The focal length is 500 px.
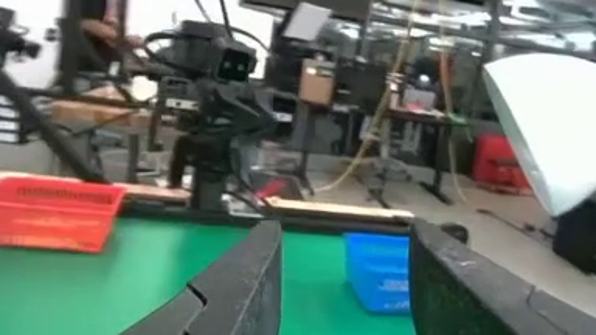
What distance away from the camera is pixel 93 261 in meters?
0.587

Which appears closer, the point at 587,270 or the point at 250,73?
the point at 250,73

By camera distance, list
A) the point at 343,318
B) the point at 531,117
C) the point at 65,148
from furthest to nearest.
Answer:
the point at 65,148, the point at 343,318, the point at 531,117

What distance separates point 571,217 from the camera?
3442 millimetres

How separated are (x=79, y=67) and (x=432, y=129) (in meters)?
3.867

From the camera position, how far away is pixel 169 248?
65.4 cm

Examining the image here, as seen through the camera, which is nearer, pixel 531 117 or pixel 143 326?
pixel 143 326

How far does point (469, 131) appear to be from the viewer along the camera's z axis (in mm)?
5319

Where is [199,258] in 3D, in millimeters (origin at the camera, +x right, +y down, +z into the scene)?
(-124, 114, 640)

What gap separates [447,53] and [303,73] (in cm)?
161.5

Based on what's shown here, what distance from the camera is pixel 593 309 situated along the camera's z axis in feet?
8.778

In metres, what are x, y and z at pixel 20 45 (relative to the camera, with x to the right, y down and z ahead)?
(-0.999, -0.440, 1.829)

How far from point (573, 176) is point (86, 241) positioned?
0.509 metres

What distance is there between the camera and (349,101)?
4274 mm

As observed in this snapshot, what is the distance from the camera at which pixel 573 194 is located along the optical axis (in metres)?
0.346

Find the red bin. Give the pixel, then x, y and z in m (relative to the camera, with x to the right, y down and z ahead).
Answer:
(51, 213), at (-0.277, 0.052, 0.574)

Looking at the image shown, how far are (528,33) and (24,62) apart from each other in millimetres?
4675

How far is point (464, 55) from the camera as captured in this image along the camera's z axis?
495.5cm
